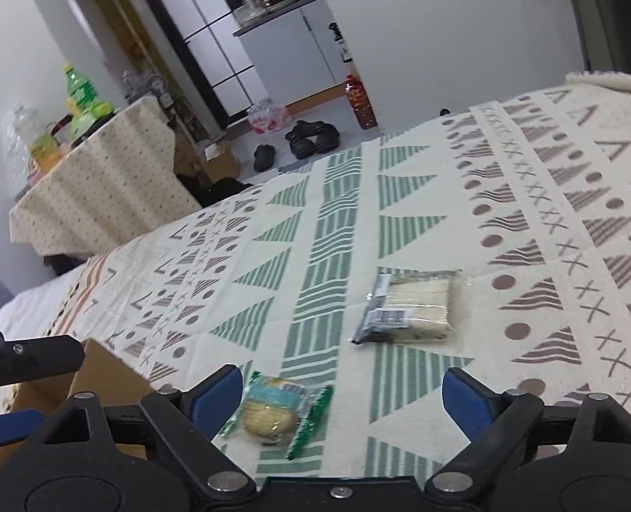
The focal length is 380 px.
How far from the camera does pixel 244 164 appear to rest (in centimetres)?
219.1

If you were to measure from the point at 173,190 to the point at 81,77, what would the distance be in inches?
19.06

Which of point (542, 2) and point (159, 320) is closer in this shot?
point (159, 320)

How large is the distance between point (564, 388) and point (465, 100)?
1432 mm

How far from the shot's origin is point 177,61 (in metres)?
2.85

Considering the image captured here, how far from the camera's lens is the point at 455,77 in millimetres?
1294

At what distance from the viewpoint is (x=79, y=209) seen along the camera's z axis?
82.2cm

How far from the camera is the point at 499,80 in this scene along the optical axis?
1.25 metres

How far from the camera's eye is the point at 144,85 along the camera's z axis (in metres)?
2.70

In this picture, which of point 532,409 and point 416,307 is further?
point 416,307

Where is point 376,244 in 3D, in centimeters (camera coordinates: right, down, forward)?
(5.8, -1.1, 36.3)

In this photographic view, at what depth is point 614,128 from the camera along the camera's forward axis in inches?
11.90

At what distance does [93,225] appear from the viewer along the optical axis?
33.40 inches

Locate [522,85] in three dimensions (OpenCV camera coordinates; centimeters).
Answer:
(79.3, -68.3, 123.3)

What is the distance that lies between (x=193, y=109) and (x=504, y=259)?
3401mm

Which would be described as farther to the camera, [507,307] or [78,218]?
[78,218]

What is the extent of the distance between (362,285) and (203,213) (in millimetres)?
423

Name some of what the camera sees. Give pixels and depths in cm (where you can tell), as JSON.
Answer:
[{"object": "round biscuit packet", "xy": [275, 413], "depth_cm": 24.1}, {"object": "clear cracker pack", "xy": [410, 307]}, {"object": "patterned bedspread", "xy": [587, 259], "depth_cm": 22.9}, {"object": "cardboard box", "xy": [110, 377], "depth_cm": 26.7}]
